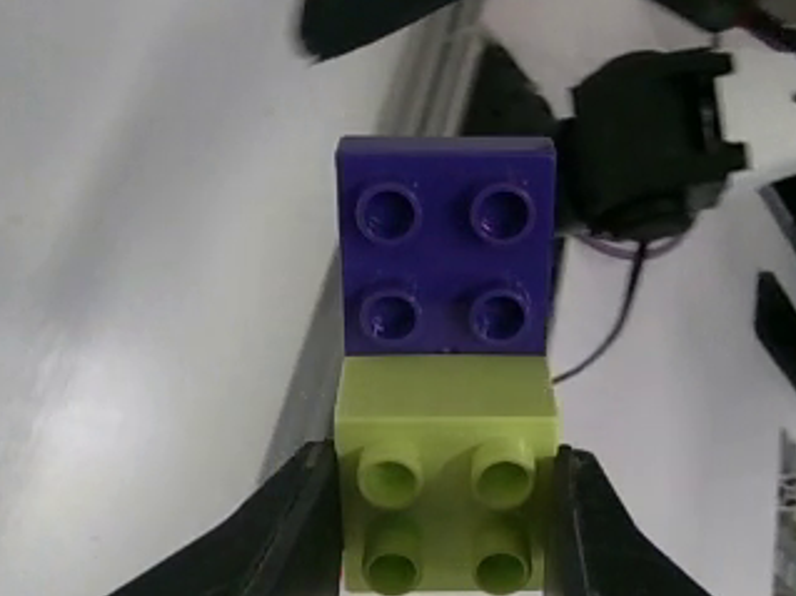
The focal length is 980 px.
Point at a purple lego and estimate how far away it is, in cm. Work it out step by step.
Position in the image: (445, 220)
Endpoints: (446, 140), (446, 352)
Span in pixels = 352 - 140 = 212 px
Physical span ≈ 3.2 cm
Depth = focal length × physical span / span in pixels = 980 × 3.2 / 212 = 14.8 cm
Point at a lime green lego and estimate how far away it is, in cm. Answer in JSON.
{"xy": [445, 437], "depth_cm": 13.9}
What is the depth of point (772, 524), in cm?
86.6
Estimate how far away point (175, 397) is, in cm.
38.3
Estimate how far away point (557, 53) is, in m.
0.67
